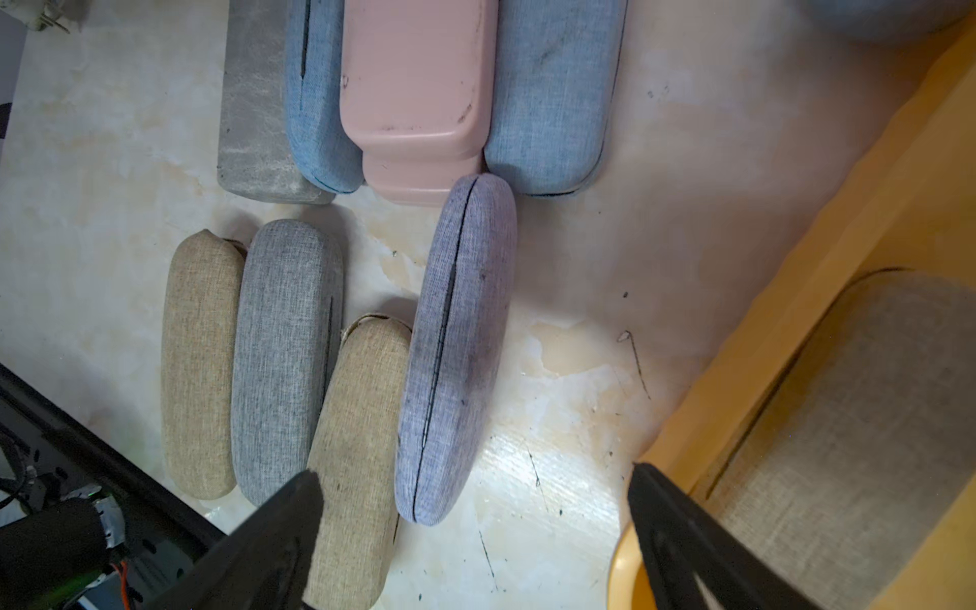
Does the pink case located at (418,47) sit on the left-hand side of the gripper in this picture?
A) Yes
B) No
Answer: A
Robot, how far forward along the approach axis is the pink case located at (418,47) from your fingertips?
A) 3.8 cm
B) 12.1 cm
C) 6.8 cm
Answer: B
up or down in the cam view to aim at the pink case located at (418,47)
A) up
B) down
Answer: A
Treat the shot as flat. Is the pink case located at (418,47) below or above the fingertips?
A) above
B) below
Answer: A
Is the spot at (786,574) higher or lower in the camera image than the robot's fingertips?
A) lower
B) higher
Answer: A
